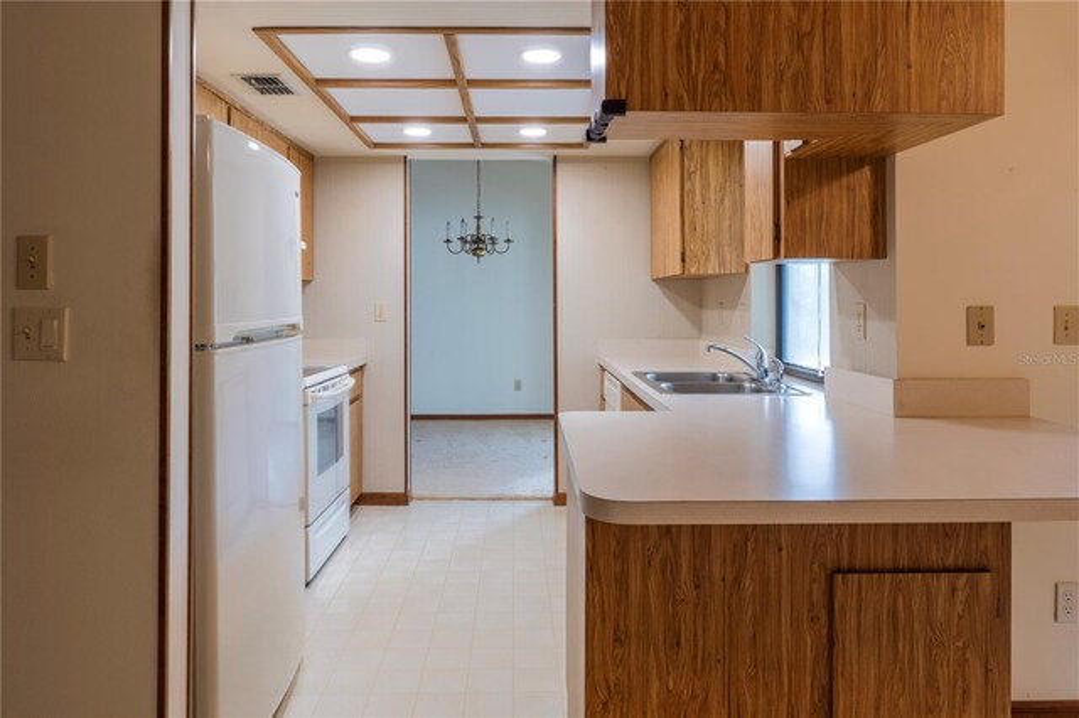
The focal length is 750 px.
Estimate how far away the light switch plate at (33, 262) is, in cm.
151.0
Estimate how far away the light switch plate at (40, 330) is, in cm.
151.5
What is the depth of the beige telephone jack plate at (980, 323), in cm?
195.0
